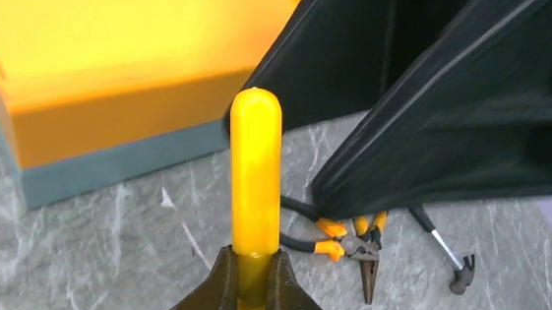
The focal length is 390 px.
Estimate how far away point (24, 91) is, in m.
0.181
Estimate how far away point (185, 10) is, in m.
0.246
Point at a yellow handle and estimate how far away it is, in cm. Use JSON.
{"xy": [256, 112], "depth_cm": 12.2}
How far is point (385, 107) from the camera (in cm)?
9.2
